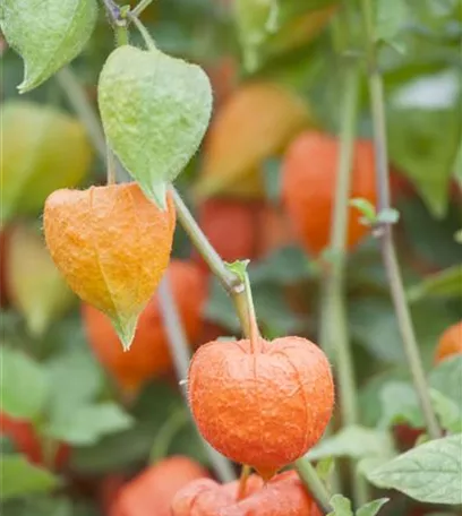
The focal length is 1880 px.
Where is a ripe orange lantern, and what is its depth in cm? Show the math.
Location: (110, 248)
Edge pixels: (84, 190), (131, 340)
Size in the image = sqrt((131 - 84)^2 + (340 - 190)^2) = 157 px
Actual size ≈ 5.1 cm
Depth = focal length * actual size / size in the image = 1880 * 5.1 / 157 = 61.1 cm
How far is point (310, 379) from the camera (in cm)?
61.8
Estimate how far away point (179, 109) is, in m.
0.600
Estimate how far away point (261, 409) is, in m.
0.610
